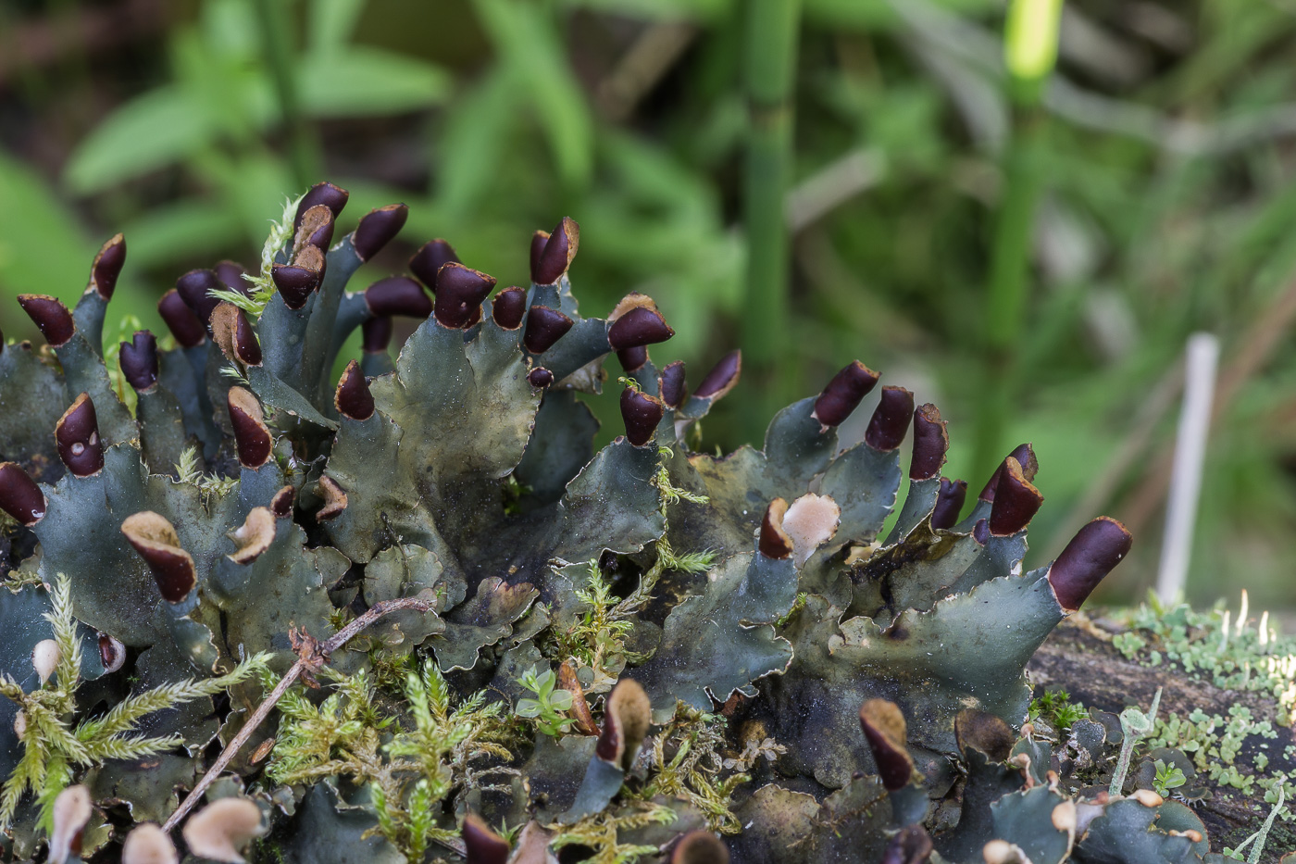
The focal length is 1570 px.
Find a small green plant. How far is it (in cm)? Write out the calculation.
Position in the image: (1131, 737)
Opposite edges: (1111, 793), (1157, 688)
Size in the image = √((1157 − 1111)² + (793 − 688)²) = 115 px
Physical size ≈ 1.3 cm
Depth = focal length × physical size / size in the image = 1570 × 1.3 / 115 = 17.7 cm
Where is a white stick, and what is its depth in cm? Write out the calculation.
Position in the image: (1188, 466)
Opposite edges: (1169, 601), (1205, 333)
Size in the image = √((1205 − 1169)² + (601 − 333)²) = 270 px
Physical size ≈ 4.8 cm
Depth = focal length × physical size / size in the image = 1570 × 4.8 / 270 = 27.9 cm
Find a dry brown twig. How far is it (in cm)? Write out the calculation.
Position in the image: (300, 669)
Opposite edges: (162, 825), (411, 597)
Size in the image = √((411 − 162)² + (825 − 597)²) = 338 px
Physical size ≈ 3.7 cm
Depth = focal length × physical size / size in the image = 1570 × 3.7 / 338 = 17.2 cm
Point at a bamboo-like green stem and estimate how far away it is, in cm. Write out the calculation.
Position in the image: (1007, 294)
Opposite edges: (978, 482), (1028, 107)
Size in the image = √((1028 − 978)² + (482 − 107)²) = 378 px
Physical size ≈ 7.5 cm
Depth = focal length × physical size / size in the image = 1570 × 7.5 / 378 = 31.2 cm
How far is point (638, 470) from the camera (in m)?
0.183
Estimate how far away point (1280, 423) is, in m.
0.384
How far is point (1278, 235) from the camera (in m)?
0.415
